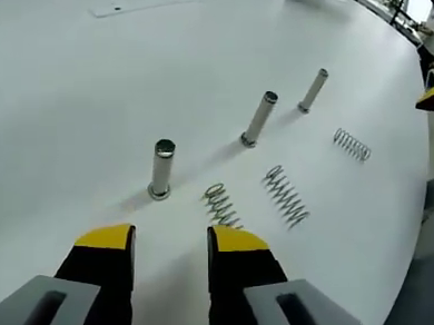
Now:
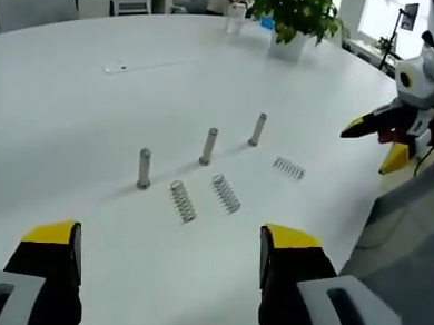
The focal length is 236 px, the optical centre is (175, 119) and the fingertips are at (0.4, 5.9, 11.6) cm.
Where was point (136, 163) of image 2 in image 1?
[150, 160]
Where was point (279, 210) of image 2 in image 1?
[348, 214]
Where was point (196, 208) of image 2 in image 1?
[243, 223]
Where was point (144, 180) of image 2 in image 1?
[161, 187]
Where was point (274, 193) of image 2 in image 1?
[340, 186]
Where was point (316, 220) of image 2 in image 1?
[387, 223]
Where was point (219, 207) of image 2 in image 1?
[278, 217]
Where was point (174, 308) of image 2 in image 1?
out of view
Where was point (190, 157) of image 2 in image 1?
[227, 136]
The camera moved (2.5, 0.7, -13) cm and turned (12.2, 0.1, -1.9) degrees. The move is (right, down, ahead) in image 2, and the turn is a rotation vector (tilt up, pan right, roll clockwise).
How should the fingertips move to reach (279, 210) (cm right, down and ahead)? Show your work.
In image 1: (348, 214)
Lens distortion: too large to triangulate
Estimated depth ≈ 27.4 cm
Right of the camera ≈ 13.9 cm
Down from the camera ≈ 12.1 cm
Offset = (right, down, depth) - fingertips = (13.9, 12.1, 27.4) - (0.4, 5.9, 11.6) = (13.5, 6.2, 15.8) cm
Between the fingers? no
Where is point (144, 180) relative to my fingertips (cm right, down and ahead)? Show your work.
In image 1: (161, 187)
Lens distortion: small
Without the rotation = (161, 187) rotated by (-12.2, -0.1, 1.9) degrees = (156, 245)
Parallax in y = 245 - 180 = 65 px
Pixels from centre = 245 - 119 = 126 px
Depth = (focal length · move down - pixels from centre · move ahead) / parallax = (236 · 0.7 - 126 · (-13)) / 65 = (165.2 - (-1638)) / 65 = 1803.2 / 65 = 27.7 cm
Right of the camera ≈ -3.8 cm
Down from the camera ≈ 7.4 cm
Offset = (right, down, depth) - fingertips = (-3.8, 7.4, 27.7) - (0.4, 5.9, 11.6) = (-4.2, 1.5, 16.1) cm
Between the fingers? no
